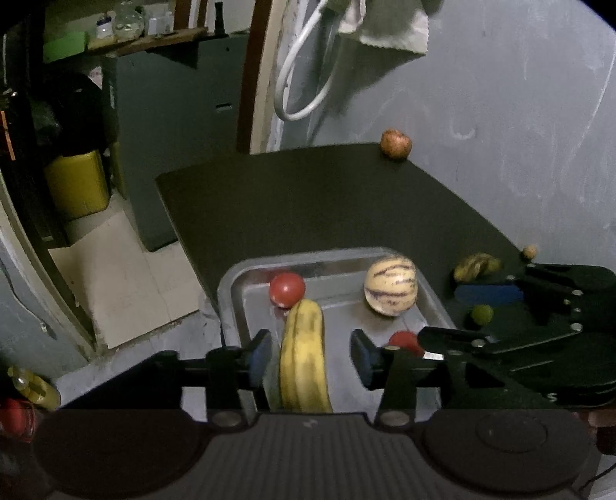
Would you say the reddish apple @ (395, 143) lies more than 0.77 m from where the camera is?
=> No.
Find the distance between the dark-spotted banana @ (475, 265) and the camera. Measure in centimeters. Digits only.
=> 29.7
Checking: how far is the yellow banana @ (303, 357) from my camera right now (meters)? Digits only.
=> 0.177
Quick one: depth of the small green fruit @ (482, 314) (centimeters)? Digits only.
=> 26.3
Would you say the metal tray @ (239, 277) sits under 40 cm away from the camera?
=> Yes.
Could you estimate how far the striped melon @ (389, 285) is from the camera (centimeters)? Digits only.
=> 23.0
